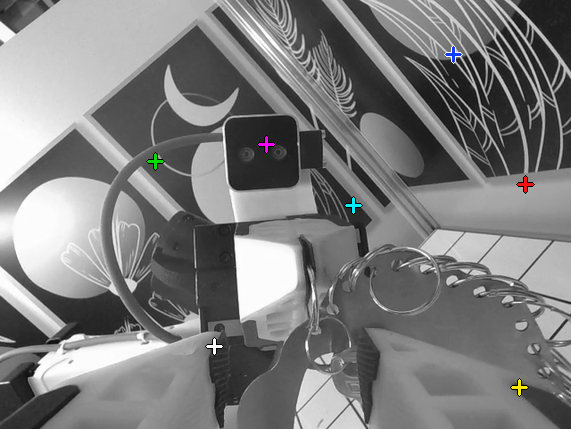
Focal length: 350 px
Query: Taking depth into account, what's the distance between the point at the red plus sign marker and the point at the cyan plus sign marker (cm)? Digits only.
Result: 38.5
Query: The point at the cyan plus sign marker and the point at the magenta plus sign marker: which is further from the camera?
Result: point at the cyan plus sign marker
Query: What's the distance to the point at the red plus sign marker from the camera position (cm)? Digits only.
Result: 53.2
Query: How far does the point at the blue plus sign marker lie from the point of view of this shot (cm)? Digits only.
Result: 45.8
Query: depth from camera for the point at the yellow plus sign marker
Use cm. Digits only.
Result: 6.1
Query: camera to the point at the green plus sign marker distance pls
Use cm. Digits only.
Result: 77.8
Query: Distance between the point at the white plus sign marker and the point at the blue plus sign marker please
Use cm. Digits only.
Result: 50.8
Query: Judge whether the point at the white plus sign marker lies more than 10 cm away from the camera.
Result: no
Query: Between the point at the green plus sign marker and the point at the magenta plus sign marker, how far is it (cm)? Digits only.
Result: 64.7
